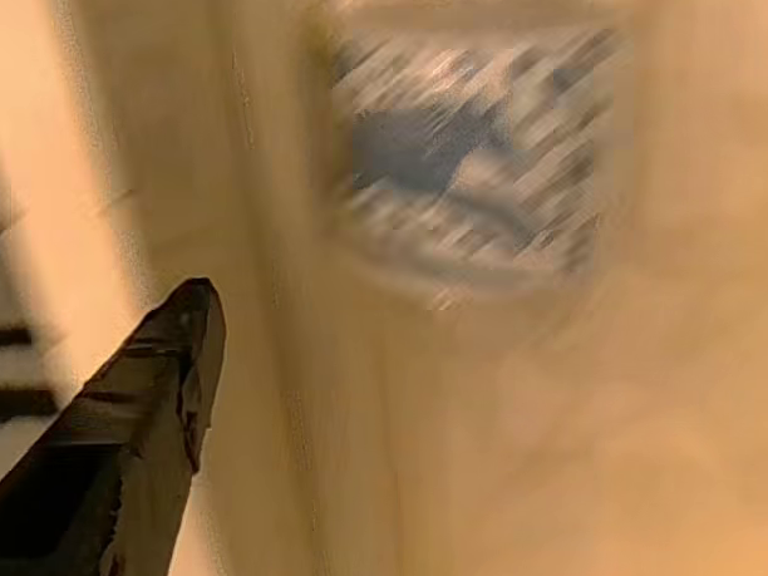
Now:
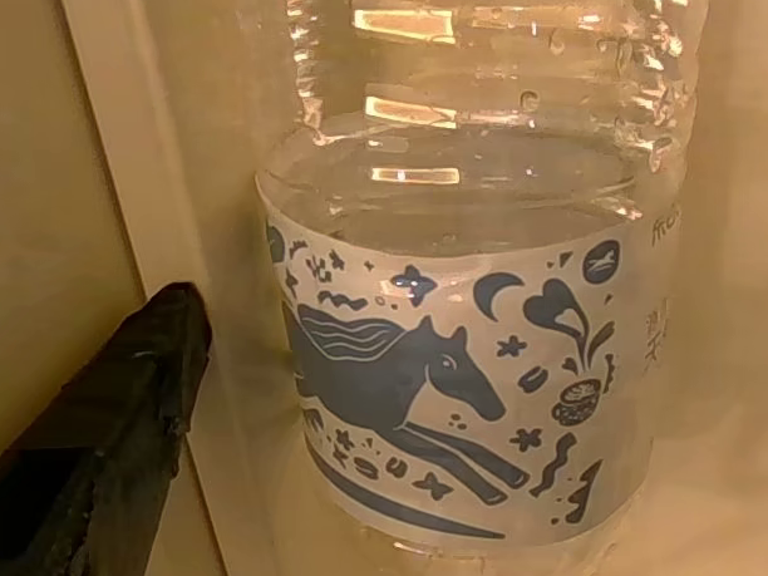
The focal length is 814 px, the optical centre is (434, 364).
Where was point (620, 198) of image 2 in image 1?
[604, 7]
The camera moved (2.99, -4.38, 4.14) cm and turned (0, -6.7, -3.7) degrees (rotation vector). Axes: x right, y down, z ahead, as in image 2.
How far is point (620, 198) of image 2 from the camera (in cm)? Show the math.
In image 1: (604, 7)
Lens distortion: small
Corrected for the turn = (604, 7) rotated by (0, 6.7, 3.7) degrees = (730, 10)
Shift in y = 10 − 198 = -188 px
Pixels from centre = 10 − 364 = -354 px
Depth = (focal length × move down − pixels from centre × move ahead) / shift = (814 × (-4.38) − (-354) × 4.14) / (-188) = (-3565.32 − (-1465.56)) / (-188) = -2099.76 / (-188) = 11.2 cm
